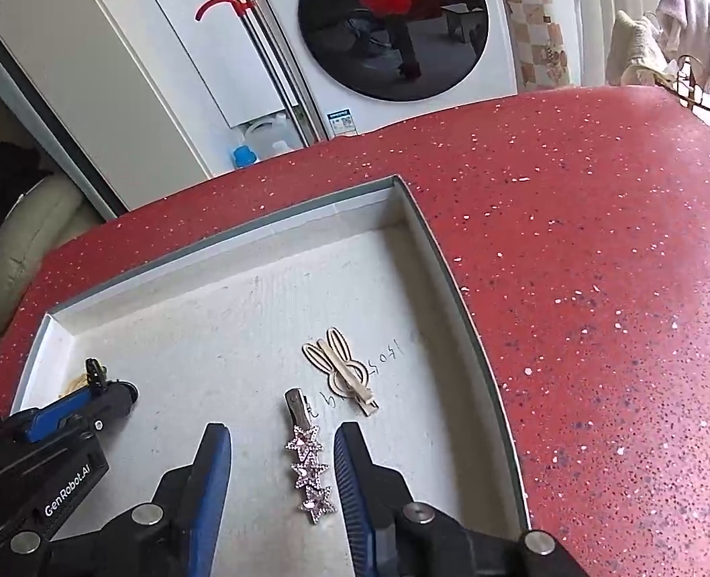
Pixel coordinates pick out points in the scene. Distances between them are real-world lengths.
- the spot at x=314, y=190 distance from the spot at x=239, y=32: 89.9 cm
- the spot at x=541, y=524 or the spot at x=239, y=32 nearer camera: The spot at x=541, y=524
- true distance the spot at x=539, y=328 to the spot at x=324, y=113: 104.9 cm
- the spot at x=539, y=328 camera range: 19.4 cm
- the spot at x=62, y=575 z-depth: 4.8 cm
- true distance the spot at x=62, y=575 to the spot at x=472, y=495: 14.6 cm
